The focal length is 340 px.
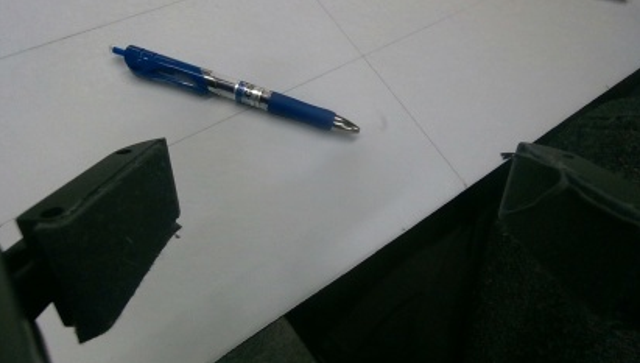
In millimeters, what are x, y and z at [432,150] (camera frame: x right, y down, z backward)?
(68, -19, -207)

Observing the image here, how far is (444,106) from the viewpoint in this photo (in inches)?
8.68

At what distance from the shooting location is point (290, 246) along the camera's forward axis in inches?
6.76

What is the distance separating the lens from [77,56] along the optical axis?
19.2 cm

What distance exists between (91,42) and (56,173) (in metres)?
0.084

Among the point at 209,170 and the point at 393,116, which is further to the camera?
the point at 393,116

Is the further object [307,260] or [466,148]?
[466,148]

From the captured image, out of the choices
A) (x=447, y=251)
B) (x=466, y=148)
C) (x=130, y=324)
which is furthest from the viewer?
(x=447, y=251)

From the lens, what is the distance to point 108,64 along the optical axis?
193 mm

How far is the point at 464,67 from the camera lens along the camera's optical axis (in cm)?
23.6

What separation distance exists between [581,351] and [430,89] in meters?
0.166

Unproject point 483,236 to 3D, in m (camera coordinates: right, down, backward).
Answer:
(0.113, 0.038, -0.234)

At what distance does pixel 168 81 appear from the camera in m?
0.193

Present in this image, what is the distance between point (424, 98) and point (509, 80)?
0.071 metres

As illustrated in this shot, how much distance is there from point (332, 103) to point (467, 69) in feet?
0.341

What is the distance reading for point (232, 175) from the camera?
181 millimetres

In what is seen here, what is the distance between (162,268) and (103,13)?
16.3 cm

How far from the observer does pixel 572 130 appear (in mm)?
234

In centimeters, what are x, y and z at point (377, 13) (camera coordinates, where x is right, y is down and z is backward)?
(4.1, -12.0, -24.1)

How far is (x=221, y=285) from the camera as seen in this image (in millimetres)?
160

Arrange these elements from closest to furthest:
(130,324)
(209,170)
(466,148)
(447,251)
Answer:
1. (130,324)
2. (209,170)
3. (466,148)
4. (447,251)

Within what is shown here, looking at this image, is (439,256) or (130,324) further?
(439,256)

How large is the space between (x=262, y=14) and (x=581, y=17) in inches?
10.05
